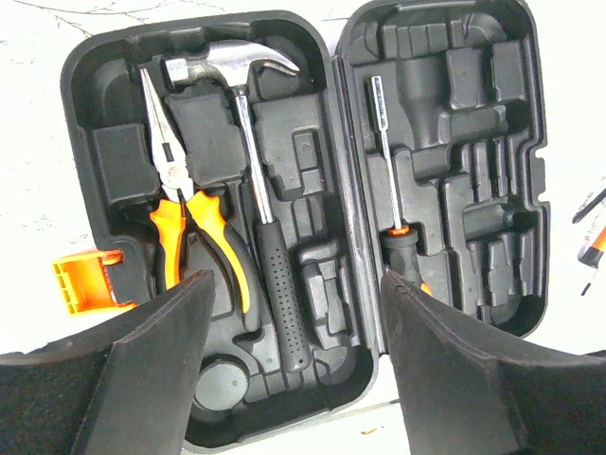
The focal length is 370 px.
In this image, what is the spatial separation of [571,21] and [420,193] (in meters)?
0.198

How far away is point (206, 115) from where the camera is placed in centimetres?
20.4

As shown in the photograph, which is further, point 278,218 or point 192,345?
point 278,218

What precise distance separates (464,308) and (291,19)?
23.0cm

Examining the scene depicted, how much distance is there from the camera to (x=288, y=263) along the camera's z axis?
23.7 centimetres

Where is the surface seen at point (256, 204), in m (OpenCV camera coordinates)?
(-0.030, -0.018, 0.228)

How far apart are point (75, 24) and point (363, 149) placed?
0.179m

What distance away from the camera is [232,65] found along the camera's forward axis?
0.205 m

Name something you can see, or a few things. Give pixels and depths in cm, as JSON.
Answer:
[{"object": "silver-headed hammer", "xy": [257, 171], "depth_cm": 22.0}, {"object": "orange-handled pliers", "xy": [175, 199], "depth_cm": 21.1}]

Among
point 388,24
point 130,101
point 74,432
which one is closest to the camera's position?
point 74,432

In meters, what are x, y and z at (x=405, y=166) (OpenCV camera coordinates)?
(0.067, -0.044, 0.244)

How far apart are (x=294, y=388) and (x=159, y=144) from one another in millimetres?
189

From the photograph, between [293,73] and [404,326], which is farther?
[293,73]

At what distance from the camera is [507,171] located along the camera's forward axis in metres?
0.267

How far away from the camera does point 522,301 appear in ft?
0.992

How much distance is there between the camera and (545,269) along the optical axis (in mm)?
283

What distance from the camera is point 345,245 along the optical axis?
0.240 m

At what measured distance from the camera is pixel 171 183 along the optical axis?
209 mm
